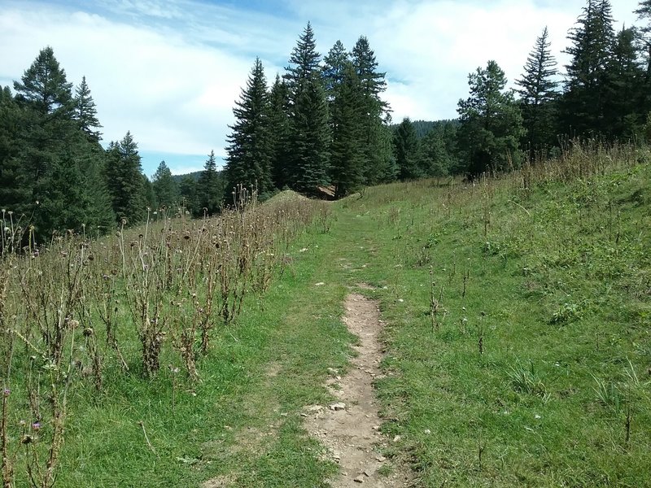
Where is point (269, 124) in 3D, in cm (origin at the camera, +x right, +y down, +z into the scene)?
(-533, -1140, 3909)

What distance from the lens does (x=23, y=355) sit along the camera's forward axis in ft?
16.7

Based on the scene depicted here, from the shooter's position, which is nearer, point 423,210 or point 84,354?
point 84,354

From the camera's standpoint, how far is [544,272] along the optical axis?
7289mm

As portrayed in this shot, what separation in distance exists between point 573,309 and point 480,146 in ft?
103

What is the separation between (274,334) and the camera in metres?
6.34

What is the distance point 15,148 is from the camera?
1361 inches

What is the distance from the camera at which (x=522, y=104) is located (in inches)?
1561

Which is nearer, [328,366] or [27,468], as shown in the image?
[27,468]

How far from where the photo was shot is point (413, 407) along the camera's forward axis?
426 cm

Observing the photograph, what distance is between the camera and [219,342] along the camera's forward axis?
5.70 m

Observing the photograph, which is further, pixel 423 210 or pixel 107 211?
pixel 107 211

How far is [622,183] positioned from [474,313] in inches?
218

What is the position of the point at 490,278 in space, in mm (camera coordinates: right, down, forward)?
(3260, 684, 8086)

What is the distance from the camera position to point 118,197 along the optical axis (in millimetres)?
53500

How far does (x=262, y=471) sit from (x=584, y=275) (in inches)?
234

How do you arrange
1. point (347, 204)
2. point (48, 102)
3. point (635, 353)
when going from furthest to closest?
1. point (48, 102)
2. point (347, 204)
3. point (635, 353)

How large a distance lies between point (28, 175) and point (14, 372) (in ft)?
120

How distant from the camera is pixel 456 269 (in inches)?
358

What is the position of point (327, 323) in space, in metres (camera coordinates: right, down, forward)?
(0.03, 1.32, 6.78)

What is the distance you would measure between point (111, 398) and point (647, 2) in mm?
39614

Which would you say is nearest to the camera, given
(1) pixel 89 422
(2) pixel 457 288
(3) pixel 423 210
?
(1) pixel 89 422

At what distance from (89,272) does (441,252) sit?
8.28 m
